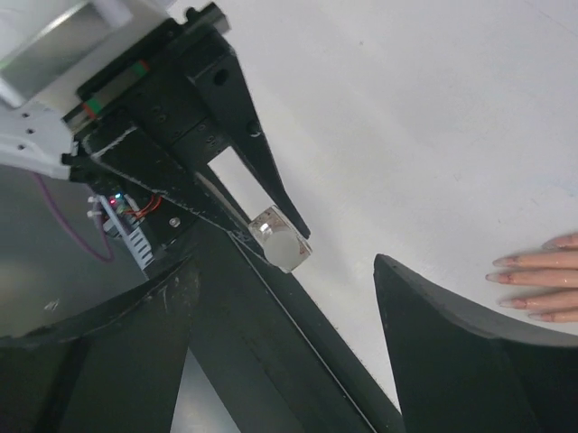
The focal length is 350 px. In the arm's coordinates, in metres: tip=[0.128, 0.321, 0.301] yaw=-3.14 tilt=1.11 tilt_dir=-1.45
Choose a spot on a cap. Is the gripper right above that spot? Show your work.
Cap: at (282, 245)
Going straight down, the gripper lands at: (347, 285)
Error right in the picture ≈ -0.012 m
Error up in the picture ≈ 0.013 m
Picture right, in the arm's axes = (cos(yaw), sin(yaw)) = (cos(-3.14), sin(-3.14)) = (-1.000, -0.002)
Picture up, in the arm's axes = (-sin(yaw), cos(yaw)) = (0.002, -1.000)
Move = error right × picture right + error up × picture up = -0.012 × (-1.000, -0.002) + 0.013 × (0.002, -1.000) = (0.012, -0.013) m
Target = tip + move = (0.128, 0.321) + (0.012, -0.013) = (0.140, 0.308) m
Length of the move = √(0.012² + (-0.013)²) = 0.018 m
Lined up (within 0.02 m)? 0.018 < 0.02, so yes
